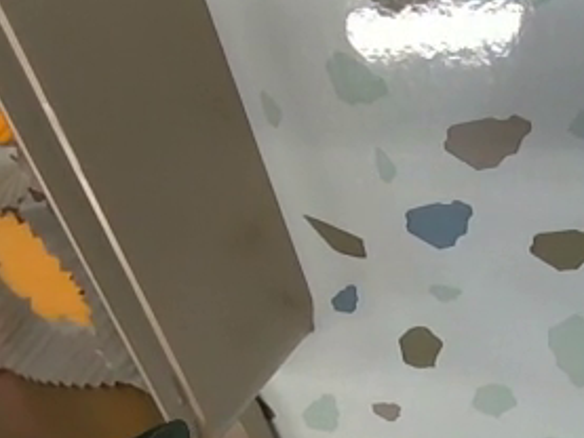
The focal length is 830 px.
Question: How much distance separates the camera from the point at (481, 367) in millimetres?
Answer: approx. 217mm

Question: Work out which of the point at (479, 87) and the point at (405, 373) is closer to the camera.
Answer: the point at (479, 87)

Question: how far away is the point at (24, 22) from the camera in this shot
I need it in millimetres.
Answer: approx. 170mm

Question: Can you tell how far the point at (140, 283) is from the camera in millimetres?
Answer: approx. 187mm

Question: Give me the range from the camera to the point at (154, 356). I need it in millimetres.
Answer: approx. 193mm

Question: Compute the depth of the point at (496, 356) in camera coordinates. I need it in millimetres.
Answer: approx. 213mm

